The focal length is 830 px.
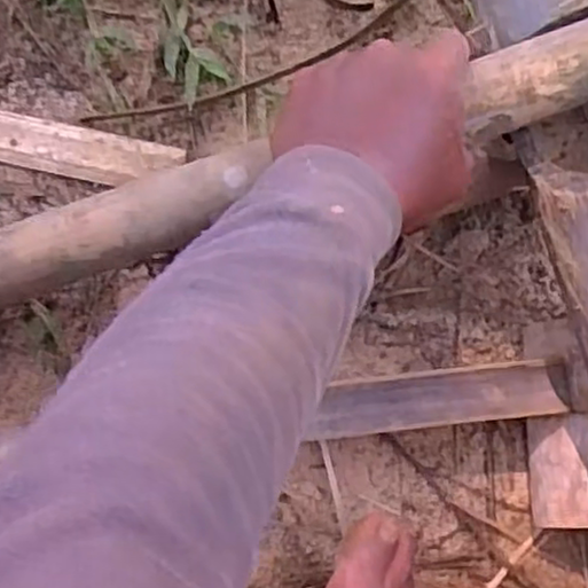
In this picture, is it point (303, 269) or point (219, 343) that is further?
point (303, 269)

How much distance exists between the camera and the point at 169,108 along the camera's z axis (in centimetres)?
60.3

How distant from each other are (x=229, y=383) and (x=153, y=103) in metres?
0.38

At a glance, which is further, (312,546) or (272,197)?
(312,546)

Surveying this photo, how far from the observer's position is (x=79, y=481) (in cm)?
21.9

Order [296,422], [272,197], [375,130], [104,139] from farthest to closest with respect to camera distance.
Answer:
[104,139] > [375,130] > [272,197] > [296,422]

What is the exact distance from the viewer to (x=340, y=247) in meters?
0.36

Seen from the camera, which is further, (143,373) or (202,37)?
(202,37)

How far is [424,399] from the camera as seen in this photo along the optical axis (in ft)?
1.67

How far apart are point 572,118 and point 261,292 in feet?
0.89

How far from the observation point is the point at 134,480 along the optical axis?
22.4 cm

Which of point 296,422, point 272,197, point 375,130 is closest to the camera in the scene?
point 296,422

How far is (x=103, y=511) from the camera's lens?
0.701 ft

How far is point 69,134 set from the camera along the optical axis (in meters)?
0.59

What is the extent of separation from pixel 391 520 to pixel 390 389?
0.275 feet

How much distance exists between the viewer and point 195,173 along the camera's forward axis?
46.6cm

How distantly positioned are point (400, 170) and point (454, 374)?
146 mm

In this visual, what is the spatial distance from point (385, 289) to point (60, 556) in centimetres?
38.6

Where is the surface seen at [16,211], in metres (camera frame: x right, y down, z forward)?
(-0.190, -0.056, 0.588)

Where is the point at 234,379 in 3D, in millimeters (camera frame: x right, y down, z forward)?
(-20, 28, 273)

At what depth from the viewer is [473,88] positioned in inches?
16.94

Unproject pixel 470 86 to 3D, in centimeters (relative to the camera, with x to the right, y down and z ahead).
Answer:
(9.1, -10.6, 43.1)

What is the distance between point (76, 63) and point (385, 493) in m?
0.37
